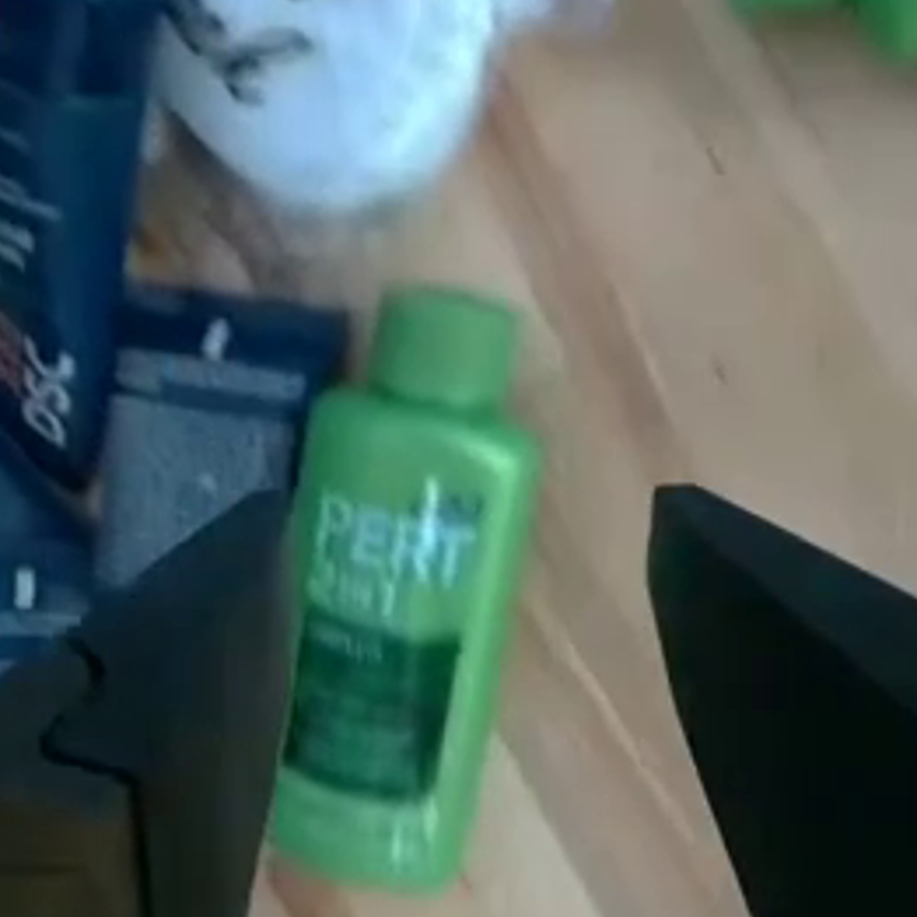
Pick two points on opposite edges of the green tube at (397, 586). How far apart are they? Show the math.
True size ≈ 9.3 cm
Endpoints: (345, 880), (451, 290)
Size in pixels = √((451 - 345)² + (880 - 290)²) = 599 px
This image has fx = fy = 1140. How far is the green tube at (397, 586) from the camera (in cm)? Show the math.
Depth = focal length × true size / size in pixels = 1140 × 9.3 / 599 = 17.7 cm
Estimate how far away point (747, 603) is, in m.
0.083
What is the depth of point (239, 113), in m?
0.174
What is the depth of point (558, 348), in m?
0.188
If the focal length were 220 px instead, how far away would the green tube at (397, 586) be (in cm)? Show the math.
Depth = focal length × true size / size in pixels = 220 × 9.3 / 599 = 3.4 cm
